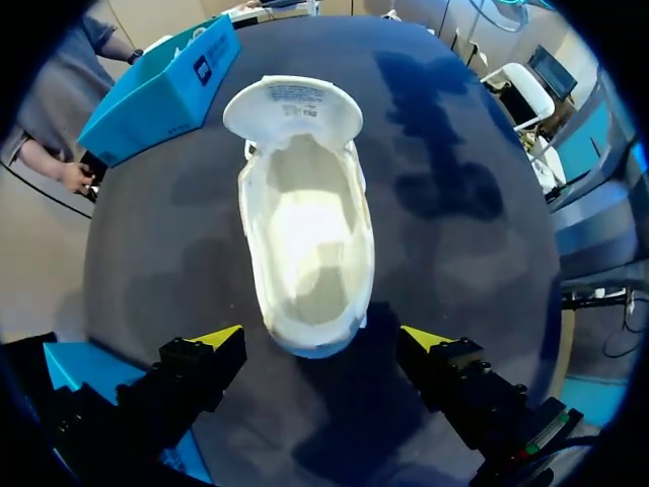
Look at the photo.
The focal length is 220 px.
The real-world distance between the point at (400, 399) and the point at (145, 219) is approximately 43.7 centimeters.
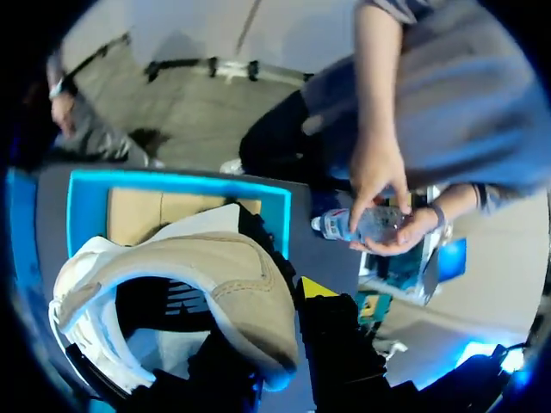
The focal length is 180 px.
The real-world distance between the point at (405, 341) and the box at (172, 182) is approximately 204.9 centimeters.
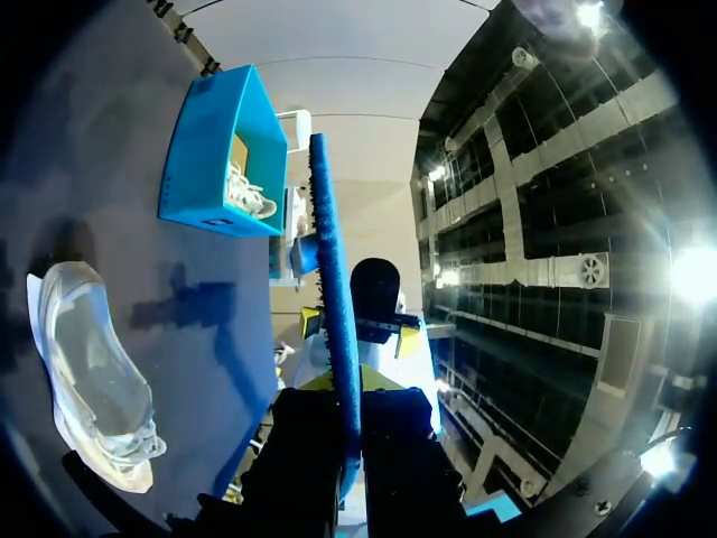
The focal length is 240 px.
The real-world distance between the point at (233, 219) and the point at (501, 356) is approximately 464.2 centimeters.
